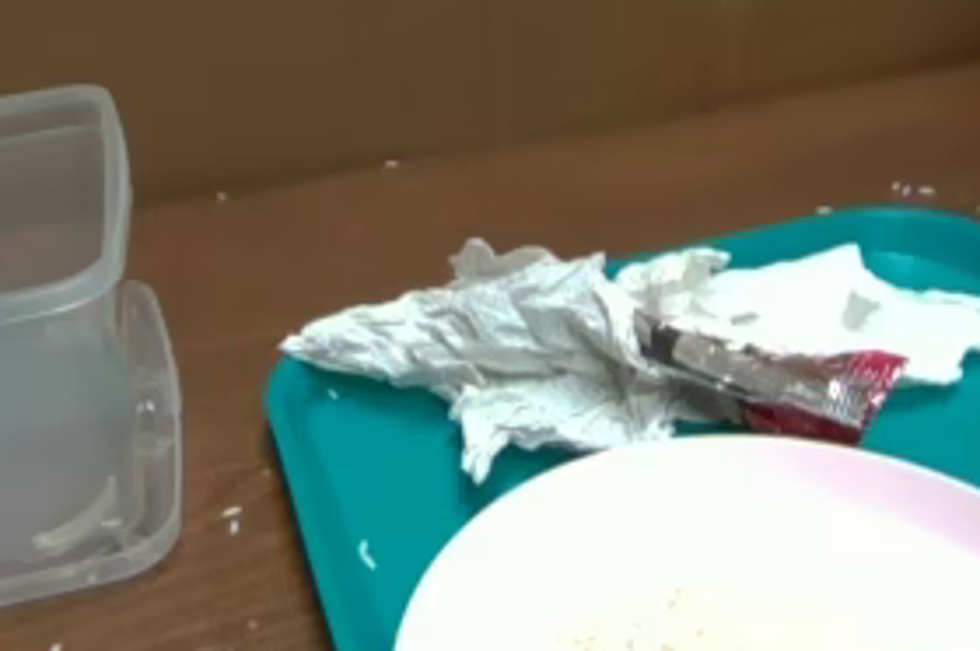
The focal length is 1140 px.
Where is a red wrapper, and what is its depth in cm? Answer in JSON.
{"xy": [810, 397], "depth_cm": 34.1}
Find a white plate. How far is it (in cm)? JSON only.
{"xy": [719, 509], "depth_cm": 33.0}
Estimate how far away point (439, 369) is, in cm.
40.1
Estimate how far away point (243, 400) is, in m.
0.440
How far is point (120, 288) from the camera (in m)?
0.324
